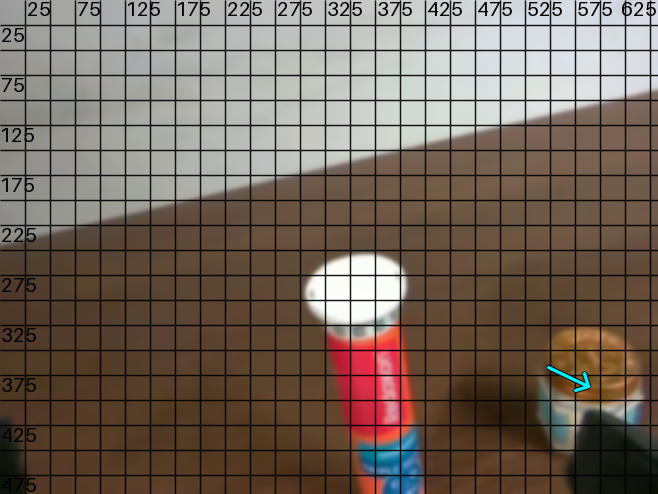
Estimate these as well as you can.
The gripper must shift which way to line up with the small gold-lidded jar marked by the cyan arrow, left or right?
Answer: right
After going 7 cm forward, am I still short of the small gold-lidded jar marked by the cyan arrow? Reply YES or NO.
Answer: YES.
